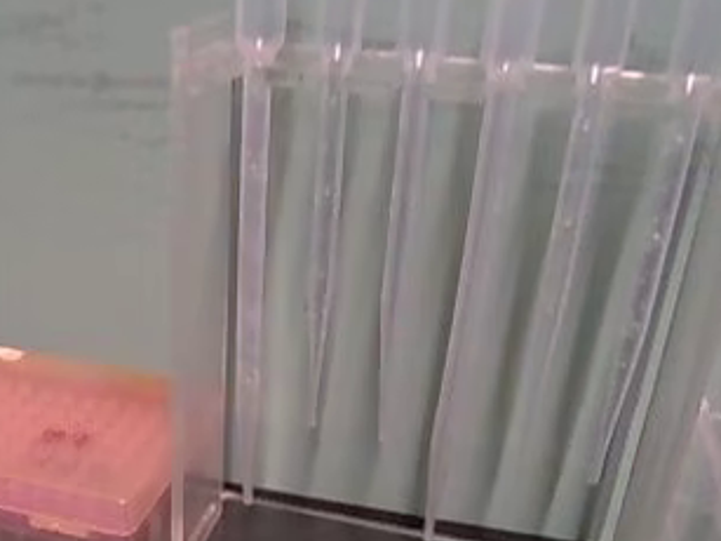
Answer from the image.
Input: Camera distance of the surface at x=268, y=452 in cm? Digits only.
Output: 36.9
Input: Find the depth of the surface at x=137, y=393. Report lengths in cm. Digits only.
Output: 33.9
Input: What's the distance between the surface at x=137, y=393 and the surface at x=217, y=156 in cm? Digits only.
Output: 9.4
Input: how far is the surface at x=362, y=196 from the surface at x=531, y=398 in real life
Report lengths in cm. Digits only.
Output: 9.7
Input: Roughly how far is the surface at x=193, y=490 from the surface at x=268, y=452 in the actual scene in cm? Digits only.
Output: 5.2
